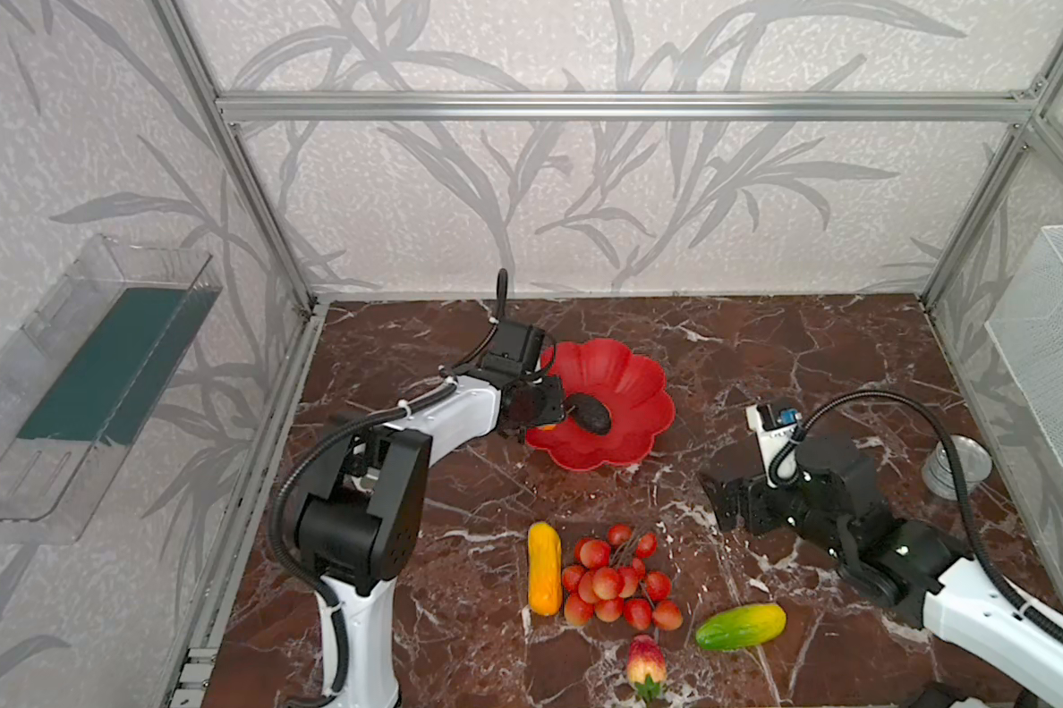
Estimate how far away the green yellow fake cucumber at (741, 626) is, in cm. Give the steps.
Physical size ≈ 11.9 cm
Edge pixels: (696, 635), (786, 617)
Apparent size = √((786 - 696)² + (635 - 617)²) = 92 px
Focal length ≈ 660 px
Depth = focal length × physical size / apparent size = 660 × 11.9 / 92 = 85.4 cm
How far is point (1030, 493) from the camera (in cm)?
102.5
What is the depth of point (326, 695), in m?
0.606
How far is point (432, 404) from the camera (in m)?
0.637
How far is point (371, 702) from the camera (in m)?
0.630
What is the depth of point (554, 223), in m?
1.154
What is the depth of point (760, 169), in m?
1.080
